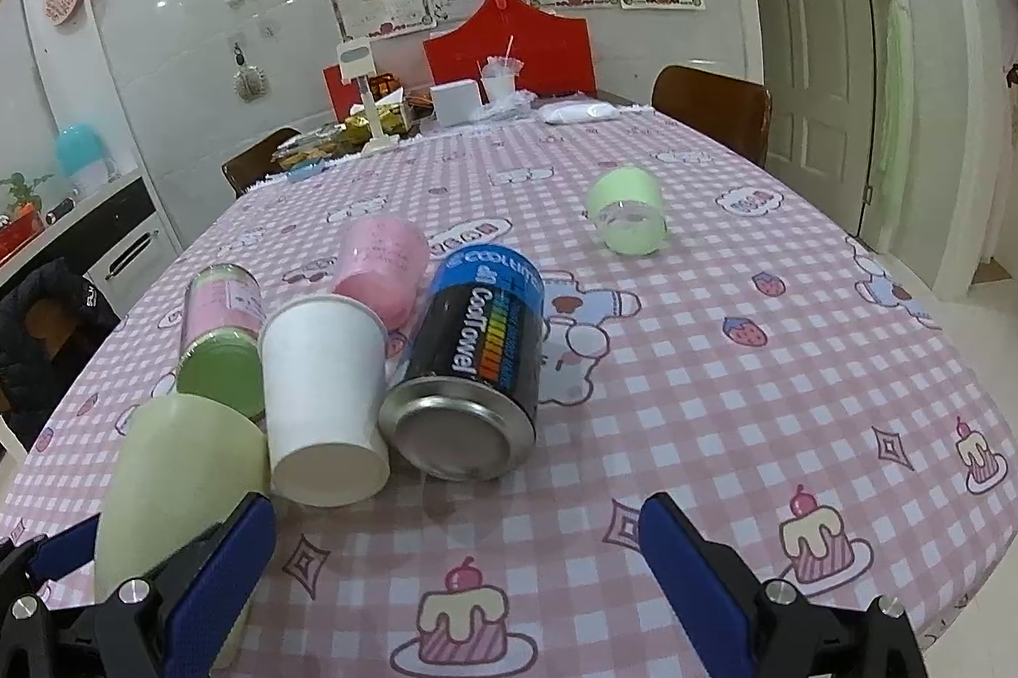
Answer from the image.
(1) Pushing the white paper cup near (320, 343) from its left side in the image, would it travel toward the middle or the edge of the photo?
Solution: the middle
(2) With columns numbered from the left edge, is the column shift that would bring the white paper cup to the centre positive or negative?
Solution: positive
